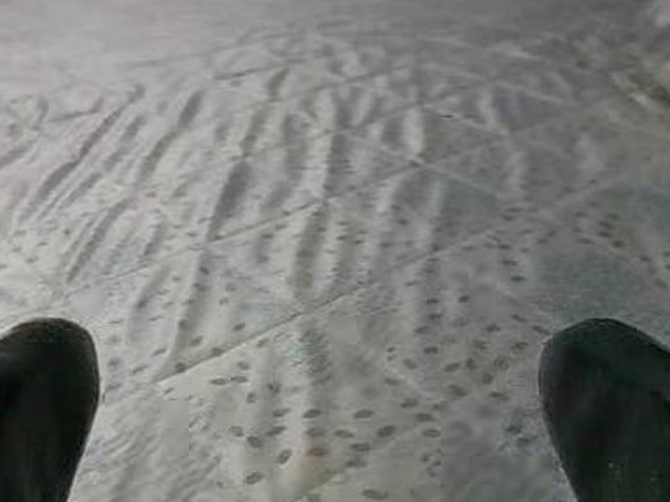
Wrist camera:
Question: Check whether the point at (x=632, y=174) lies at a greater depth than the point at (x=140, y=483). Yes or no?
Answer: yes

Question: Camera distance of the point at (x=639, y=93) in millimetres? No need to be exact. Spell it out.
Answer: six hundred eighty-three millimetres

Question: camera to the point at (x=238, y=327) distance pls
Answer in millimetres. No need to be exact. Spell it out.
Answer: three hundred seventy-nine millimetres

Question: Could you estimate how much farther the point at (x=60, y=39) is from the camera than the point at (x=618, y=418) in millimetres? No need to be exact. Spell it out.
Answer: eight hundred seventeen millimetres

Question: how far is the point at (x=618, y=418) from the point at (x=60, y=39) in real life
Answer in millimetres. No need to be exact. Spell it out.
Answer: nine hundred forty-seven millimetres

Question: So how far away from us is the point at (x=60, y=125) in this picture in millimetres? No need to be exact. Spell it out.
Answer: six hundred forty-five millimetres

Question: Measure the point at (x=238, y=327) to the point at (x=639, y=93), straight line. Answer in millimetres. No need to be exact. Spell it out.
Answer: four hundred eighty-two millimetres

